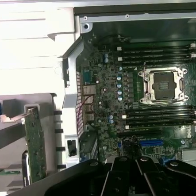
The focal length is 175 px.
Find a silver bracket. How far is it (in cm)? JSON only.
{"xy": [14, 118], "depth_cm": 26.7}
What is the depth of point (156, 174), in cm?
8.8
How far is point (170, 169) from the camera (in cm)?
9.8
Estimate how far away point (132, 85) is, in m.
0.355
